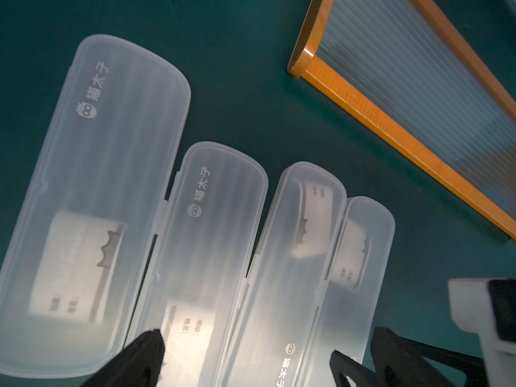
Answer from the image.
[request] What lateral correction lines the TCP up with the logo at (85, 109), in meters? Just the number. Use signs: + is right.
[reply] -0.122
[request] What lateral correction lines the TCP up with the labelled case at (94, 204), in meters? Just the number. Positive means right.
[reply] -0.119
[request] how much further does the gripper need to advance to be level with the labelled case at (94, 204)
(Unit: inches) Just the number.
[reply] 2.7
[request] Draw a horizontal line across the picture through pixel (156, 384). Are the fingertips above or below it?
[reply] above
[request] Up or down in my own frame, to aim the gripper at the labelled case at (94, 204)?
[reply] up
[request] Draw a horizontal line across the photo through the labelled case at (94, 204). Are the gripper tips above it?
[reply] no
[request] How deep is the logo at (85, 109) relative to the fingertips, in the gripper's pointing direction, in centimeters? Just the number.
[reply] 9.3
